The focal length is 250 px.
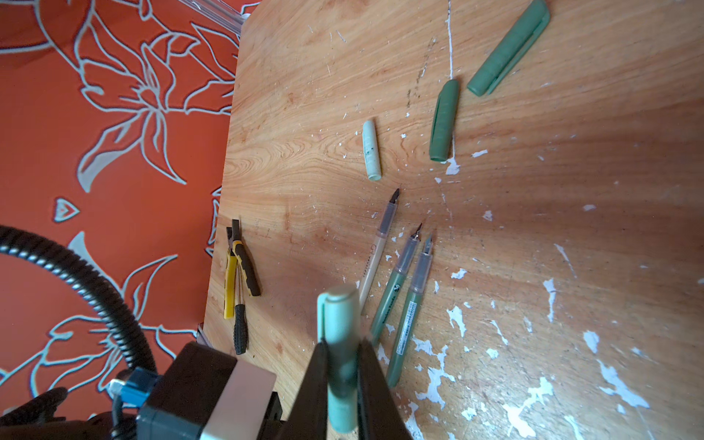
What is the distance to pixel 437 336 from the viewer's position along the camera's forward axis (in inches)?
7.44

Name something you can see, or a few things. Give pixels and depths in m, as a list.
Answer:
- pale green cap [341, 323]: 0.085 m

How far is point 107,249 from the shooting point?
20.00 inches

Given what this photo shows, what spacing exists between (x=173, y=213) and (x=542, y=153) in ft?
2.229

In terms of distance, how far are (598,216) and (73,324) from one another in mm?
777

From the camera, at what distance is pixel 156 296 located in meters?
0.568

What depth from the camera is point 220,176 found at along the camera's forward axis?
64.9cm

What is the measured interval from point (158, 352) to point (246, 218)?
398 mm

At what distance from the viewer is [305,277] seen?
319 mm

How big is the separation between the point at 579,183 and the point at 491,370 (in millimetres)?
121

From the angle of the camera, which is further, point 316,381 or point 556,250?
point 556,250

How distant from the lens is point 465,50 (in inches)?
7.75

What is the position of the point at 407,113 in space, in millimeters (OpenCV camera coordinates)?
(59, -88, 231)

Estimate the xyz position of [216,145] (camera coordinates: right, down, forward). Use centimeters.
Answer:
(-32.9, -16.3, 63.7)

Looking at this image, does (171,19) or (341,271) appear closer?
(341,271)

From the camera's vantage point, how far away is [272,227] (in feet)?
1.307

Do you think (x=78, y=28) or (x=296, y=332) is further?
(x=78, y=28)

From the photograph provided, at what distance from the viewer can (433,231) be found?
201 millimetres
